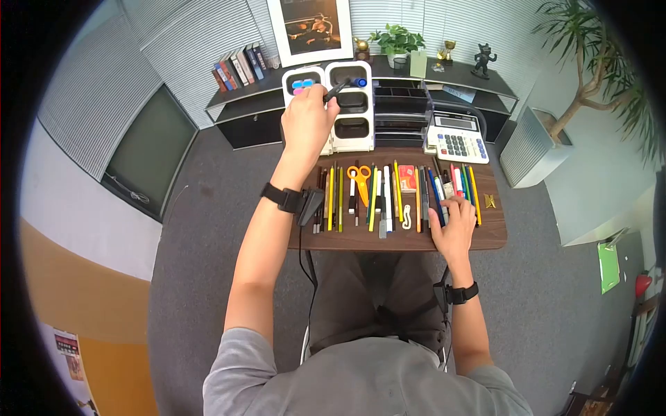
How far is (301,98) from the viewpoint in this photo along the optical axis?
27.2 cm

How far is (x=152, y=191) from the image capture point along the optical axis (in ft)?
4.054

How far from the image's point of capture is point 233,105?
1289 mm

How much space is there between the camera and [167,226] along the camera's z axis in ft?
4.582

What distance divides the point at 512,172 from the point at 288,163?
4.973 ft

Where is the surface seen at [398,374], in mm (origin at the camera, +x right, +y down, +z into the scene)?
(81, 238, 255)

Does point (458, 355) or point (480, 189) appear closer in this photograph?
point (458, 355)

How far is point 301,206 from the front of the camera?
344mm

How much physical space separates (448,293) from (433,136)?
398 mm

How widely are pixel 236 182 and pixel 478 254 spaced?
1.729 m

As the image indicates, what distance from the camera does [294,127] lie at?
28.7 centimetres

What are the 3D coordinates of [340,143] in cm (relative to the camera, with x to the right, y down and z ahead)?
(-1.2, -19.1, 51.5)

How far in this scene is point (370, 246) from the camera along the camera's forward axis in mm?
438

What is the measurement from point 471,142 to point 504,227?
252mm

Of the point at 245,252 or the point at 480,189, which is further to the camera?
the point at 480,189

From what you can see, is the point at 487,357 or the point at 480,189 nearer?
the point at 487,357

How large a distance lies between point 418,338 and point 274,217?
0.454m

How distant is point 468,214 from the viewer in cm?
38.5

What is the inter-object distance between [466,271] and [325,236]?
31.2 cm

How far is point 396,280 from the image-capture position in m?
0.618

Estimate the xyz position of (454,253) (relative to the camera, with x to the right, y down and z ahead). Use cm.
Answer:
(21.7, 6.8, 38.1)
